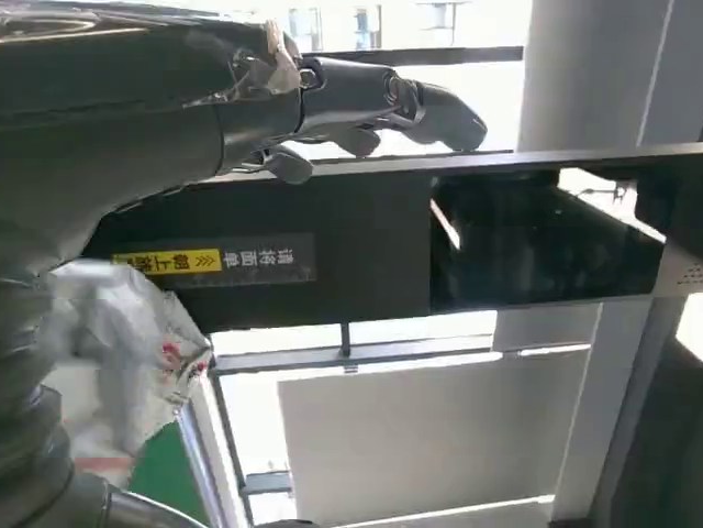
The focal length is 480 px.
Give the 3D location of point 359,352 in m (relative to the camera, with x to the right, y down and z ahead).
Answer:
(0.045, 0.469, 2.529)

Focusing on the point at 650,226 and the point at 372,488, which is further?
the point at 372,488

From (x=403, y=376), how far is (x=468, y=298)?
7.228 feet

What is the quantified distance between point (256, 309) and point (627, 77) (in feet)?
6.786

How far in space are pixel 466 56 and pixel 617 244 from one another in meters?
1.927

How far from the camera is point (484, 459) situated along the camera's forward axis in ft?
9.364

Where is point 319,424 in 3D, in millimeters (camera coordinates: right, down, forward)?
(-175, 868, 2585)

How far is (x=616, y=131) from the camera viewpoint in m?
2.003

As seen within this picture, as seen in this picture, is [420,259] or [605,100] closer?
[420,259]

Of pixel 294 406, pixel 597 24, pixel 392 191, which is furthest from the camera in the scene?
pixel 294 406

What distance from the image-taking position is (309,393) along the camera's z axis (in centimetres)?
250.8

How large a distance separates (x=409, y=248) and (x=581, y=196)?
153 mm

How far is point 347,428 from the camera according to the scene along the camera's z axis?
2.623 metres

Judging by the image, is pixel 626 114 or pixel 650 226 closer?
pixel 650 226

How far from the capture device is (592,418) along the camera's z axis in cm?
273.4

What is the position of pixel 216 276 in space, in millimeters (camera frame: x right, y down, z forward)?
(-115, 11, 411)

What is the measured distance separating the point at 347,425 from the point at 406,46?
6.360 ft

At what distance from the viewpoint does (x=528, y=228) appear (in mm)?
410

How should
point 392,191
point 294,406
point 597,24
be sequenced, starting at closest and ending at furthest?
point 392,191
point 597,24
point 294,406

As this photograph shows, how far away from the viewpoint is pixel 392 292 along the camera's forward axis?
0.429 meters

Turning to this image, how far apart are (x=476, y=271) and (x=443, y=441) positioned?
8.474 feet

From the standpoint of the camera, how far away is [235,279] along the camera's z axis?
413 mm

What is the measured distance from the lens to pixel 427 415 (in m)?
2.671
